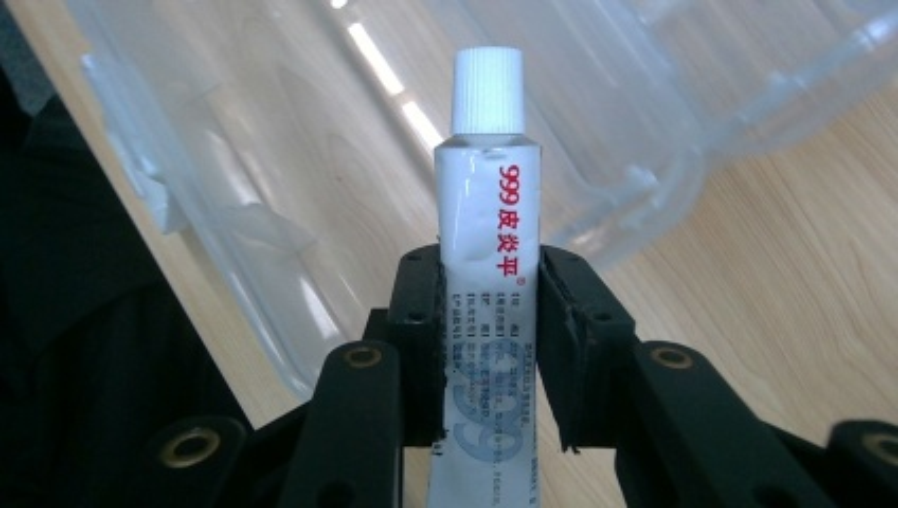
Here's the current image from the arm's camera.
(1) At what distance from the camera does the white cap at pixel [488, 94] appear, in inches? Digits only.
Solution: 3.7
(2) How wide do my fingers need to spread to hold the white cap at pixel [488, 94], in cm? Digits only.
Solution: 1.4
